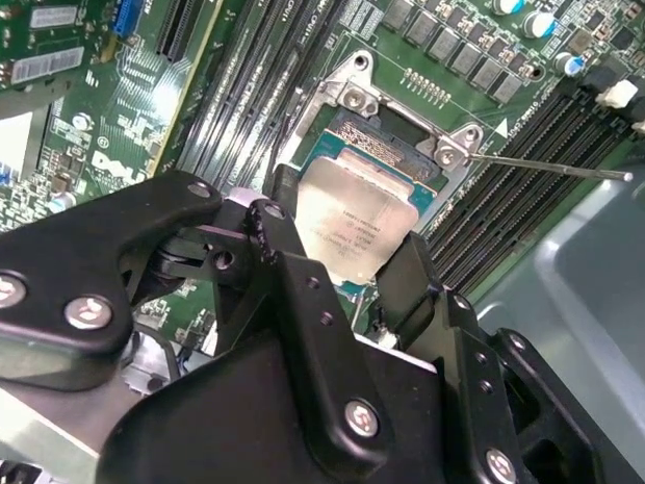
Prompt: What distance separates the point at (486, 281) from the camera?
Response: roughly 21.3 cm

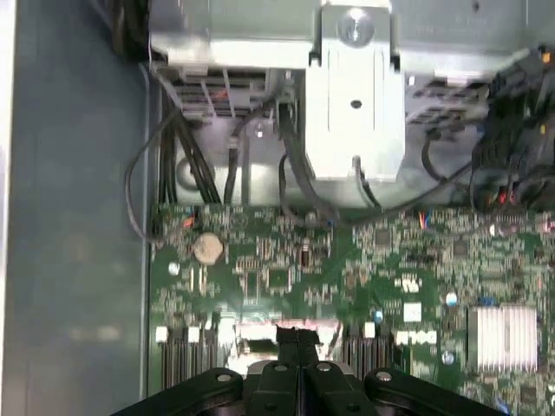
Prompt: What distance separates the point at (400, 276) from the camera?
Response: roughly 24.9 cm

